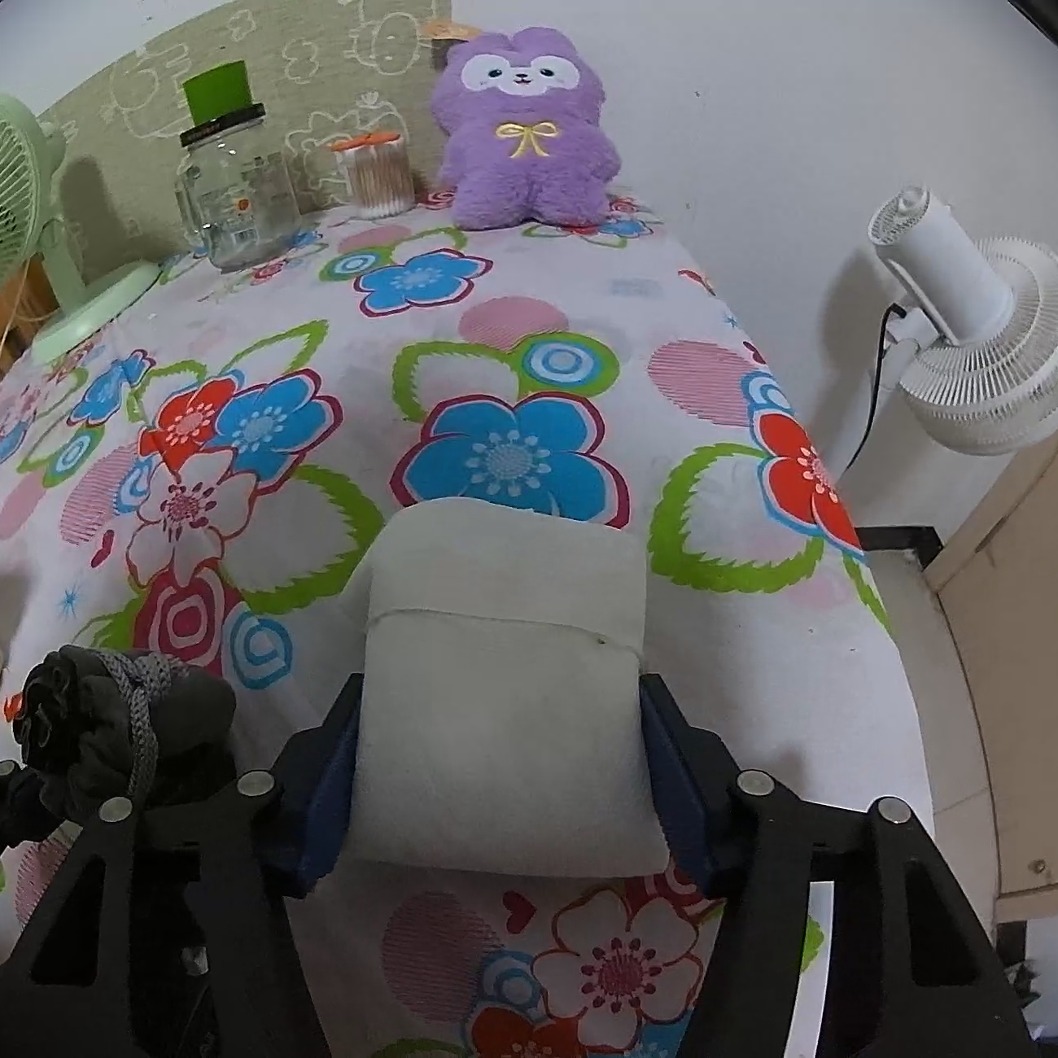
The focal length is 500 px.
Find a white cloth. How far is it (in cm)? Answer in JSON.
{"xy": [501, 747], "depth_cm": 9.2}
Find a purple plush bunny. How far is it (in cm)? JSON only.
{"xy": [529, 155], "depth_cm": 26.5}
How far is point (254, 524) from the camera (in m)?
0.162
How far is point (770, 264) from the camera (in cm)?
44.5
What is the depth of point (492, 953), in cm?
8.9
